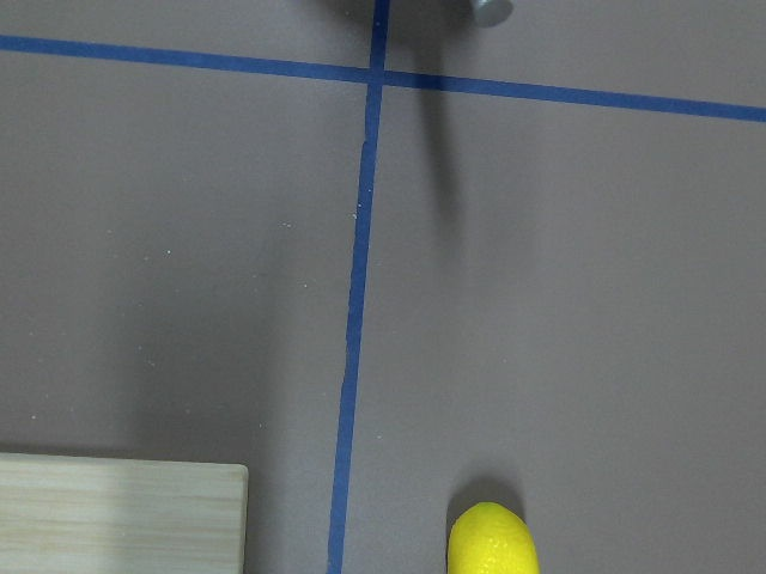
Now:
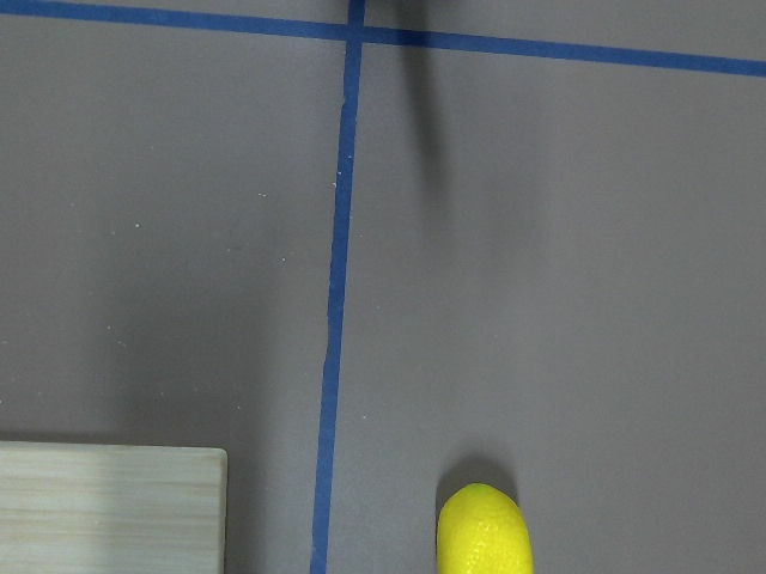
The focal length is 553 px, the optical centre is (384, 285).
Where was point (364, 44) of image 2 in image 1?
[384, 87]
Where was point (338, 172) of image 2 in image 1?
[358, 205]
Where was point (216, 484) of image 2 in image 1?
[237, 499]
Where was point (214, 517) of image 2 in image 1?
[235, 530]
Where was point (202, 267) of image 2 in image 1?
[229, 291]
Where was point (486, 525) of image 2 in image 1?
[496, 542]
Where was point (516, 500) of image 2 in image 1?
[523, 517]
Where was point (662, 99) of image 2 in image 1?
[661, 141]
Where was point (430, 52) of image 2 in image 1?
[445, 94]
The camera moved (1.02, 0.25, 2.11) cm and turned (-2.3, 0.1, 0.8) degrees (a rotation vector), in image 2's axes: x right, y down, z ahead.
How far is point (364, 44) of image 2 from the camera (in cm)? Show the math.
Same point in image 1: (384, 87)
Lens distortion: small
Without the rotation = (384, 87) rotated by (2.3, -0.1, -0.8) degrees = (380, 62)
Disparity in y = 62 - 44 = 18 px
Pixels from centre = 62 - 285 = -223 px
Depth = (focal length * move down - pixels from centre * move ahead) / disparity = (553 * 0.25 - (-223) * 2.11) / 18 = (138.25 - (-470.53)) / 18 = 608.78 / 18 = 33.8 cm
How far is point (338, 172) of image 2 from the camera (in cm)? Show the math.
Same point in image 1: (358, 205)
Lens distortion: small
Without the rotation = (358, 205) rotated by (2.3, -0.1, -0.8) degrees = (356, 183)
Disparity in x = 356 - 338 = 18 px
Pixels from centre = 356 - 384 = -28 px
Depth = (focal length * move right - pixels from centre * move ahead) / disparity = (553 * 1.02 - (-28) * 2.11) / 18 = (564.06 - (-59.08)) / 18 = 623.14 / 18 = 34.6 cm
